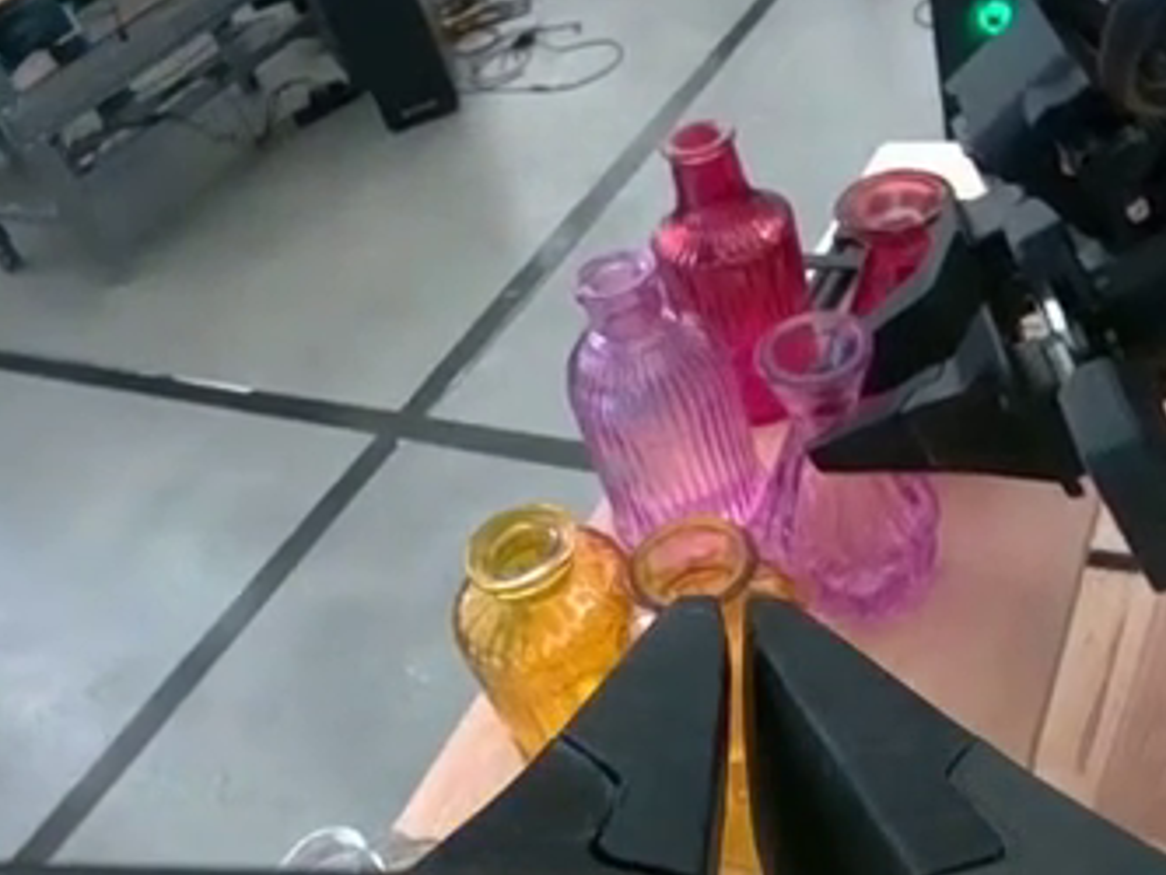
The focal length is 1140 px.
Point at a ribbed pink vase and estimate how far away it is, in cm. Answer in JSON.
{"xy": [653, 383], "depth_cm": 39.0}
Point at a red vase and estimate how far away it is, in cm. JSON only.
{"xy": [730, 250], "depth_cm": 45.2}
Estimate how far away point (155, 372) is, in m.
2.806
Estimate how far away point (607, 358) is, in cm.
39.1
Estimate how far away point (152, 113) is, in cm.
363.1
